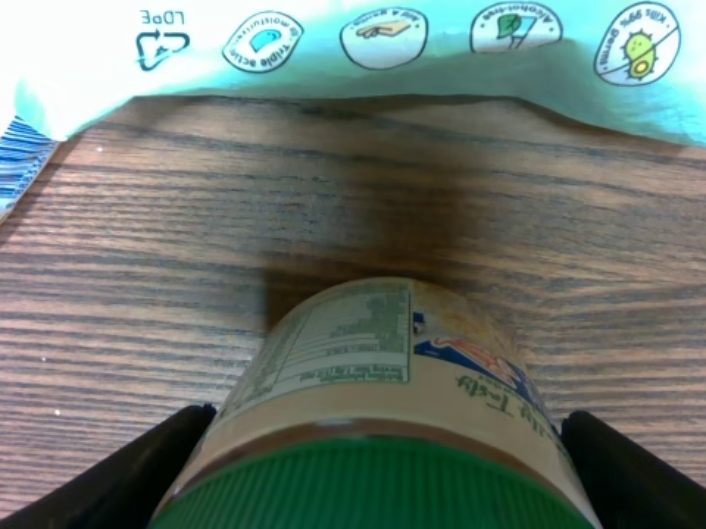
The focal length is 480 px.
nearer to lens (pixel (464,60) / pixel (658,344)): pixel (464,60)
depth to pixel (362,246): 111 mm
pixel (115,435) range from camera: 132 mm
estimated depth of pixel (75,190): 114 mm
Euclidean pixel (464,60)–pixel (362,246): 49 mm
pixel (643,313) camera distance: 108 mm
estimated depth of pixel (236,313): 119 mm
